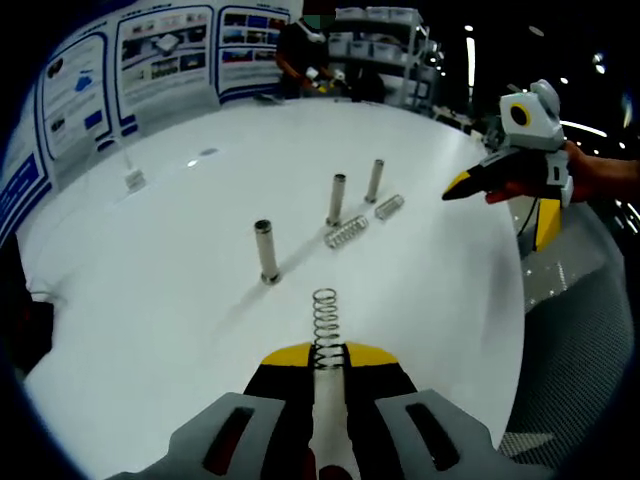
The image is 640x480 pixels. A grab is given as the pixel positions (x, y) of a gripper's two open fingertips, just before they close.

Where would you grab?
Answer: [[244, 258], [289, 251]]

